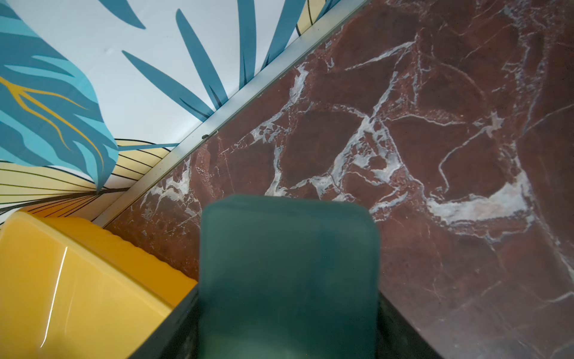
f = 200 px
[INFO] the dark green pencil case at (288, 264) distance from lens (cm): 7.0
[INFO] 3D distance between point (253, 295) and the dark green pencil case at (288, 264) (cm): 1.7
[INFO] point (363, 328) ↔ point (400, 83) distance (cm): 18.7
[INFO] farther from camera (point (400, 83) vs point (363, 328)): point (400, 83)
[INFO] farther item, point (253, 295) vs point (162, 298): point (162, 298)
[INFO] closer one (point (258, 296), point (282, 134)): point (258, 296)
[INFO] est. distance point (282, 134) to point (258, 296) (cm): 16.4
